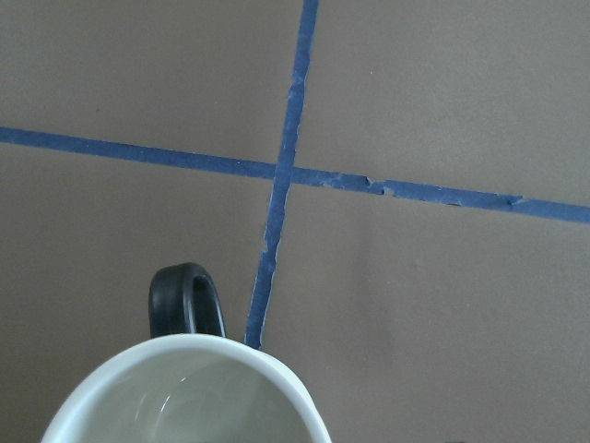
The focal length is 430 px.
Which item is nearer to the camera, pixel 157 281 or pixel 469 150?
pixel 157 281

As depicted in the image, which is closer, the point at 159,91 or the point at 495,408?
the point at 495,408

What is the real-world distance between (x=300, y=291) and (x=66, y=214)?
0.464 feet

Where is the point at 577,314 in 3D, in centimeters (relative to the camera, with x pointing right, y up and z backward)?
(14.7, -4.7, -22.1)

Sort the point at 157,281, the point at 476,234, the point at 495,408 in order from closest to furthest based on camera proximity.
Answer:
the point at 157,281 < the point at 495,408 < the point at 476,234

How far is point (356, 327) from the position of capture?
224 millimetres

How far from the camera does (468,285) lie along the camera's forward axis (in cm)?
22.7

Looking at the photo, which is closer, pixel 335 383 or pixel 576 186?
pixel 335 383

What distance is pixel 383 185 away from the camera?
24.3cm

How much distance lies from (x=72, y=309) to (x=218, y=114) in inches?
5.41

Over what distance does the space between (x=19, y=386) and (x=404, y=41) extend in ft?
0.96

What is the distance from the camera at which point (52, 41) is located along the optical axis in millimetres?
278

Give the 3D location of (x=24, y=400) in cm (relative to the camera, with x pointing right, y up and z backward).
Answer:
(-14.1, -9.2, -22.2)

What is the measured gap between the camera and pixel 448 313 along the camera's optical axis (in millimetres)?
224

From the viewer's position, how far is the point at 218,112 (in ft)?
0.85

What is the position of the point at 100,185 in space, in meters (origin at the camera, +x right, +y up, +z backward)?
(-0.114, 0.022, -0.250)

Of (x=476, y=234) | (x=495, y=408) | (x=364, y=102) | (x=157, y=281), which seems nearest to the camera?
(x=157, y=281)

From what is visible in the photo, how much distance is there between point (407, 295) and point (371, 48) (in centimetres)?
15.3

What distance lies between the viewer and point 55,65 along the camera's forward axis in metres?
0.27

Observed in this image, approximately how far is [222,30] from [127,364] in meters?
0.21

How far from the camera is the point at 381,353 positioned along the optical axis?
8.67 inches

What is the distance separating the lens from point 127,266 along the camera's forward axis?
0.778 feet

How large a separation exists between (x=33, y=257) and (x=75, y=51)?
0.14m
